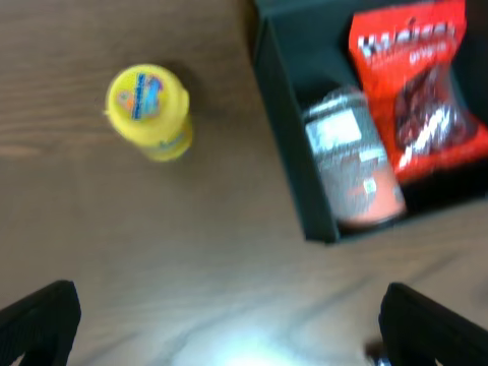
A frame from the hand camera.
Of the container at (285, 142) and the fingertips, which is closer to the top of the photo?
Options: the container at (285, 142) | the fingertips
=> the container at (285, 142)
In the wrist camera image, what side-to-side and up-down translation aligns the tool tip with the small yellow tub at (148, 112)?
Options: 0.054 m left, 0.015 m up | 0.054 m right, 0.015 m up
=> 0.054 m left, 0.015 m up
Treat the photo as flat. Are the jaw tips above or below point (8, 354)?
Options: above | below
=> above
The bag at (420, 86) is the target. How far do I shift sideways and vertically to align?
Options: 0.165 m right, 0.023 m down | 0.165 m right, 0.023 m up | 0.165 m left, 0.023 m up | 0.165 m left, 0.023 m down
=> 0.165 m right, 0.023 m up
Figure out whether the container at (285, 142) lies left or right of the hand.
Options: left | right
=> right
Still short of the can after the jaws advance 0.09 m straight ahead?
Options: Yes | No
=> Yes
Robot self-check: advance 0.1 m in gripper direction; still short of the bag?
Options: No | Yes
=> Yes
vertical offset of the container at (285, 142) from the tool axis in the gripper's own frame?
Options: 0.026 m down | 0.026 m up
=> 0.026 m down
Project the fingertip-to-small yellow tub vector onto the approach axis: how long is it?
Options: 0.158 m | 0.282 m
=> 0.158 m
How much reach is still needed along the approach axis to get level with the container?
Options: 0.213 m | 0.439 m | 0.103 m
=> 0.213 m
